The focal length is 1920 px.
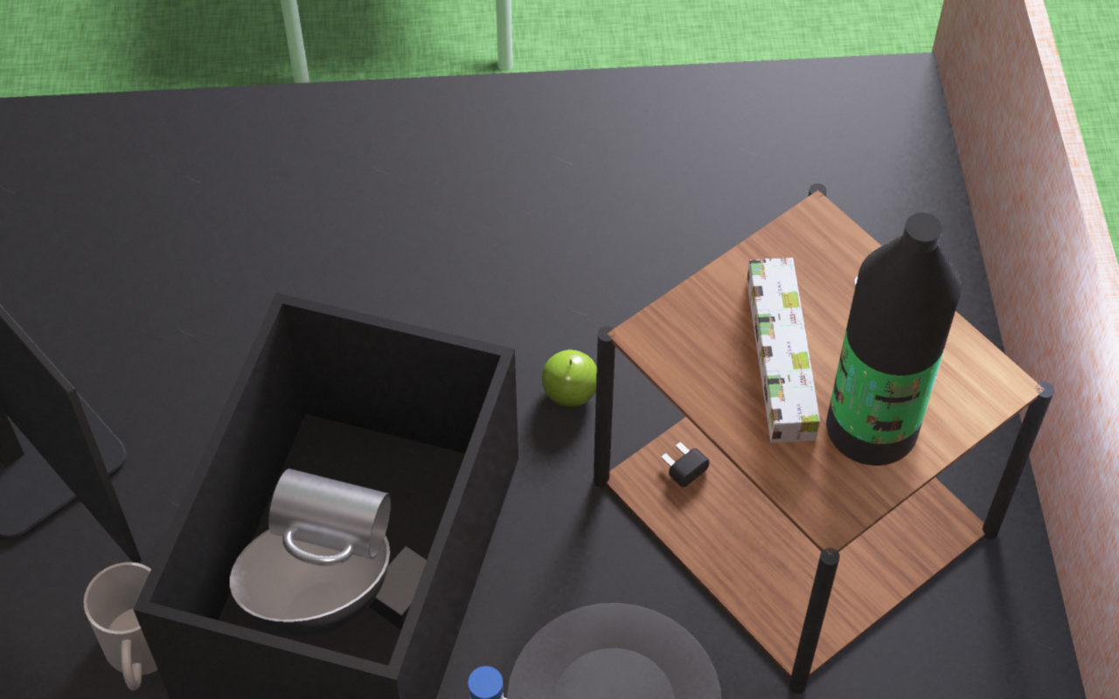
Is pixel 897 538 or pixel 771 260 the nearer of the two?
pixel 771 260

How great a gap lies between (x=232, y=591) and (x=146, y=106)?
2.484 feet

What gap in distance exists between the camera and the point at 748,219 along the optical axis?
7.649ft

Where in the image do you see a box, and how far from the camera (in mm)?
(782, 350), 1835 mm

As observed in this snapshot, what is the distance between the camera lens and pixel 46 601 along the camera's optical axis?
2.04 metres

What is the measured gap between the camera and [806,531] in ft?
5.79

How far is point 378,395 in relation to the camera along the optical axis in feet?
6.86

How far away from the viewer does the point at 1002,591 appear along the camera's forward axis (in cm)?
205.1

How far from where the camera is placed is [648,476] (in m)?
2.12

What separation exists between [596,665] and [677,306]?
39.2 centimetres

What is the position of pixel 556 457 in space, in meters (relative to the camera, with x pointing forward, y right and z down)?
(2.144, -0.003, 0.121)

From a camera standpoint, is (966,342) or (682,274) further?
(682,274)

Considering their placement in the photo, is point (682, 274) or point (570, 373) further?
point (682, 274)

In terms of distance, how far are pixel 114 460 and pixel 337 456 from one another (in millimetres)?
246

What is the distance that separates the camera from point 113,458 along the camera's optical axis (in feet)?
6.99

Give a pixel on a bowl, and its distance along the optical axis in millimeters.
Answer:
(304, 586), 2027 millimeters

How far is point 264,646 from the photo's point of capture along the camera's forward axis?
5.837 ft

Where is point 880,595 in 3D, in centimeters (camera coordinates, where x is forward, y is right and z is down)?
(204.1, 34.2, 26.2)

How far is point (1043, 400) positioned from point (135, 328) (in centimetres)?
104.2
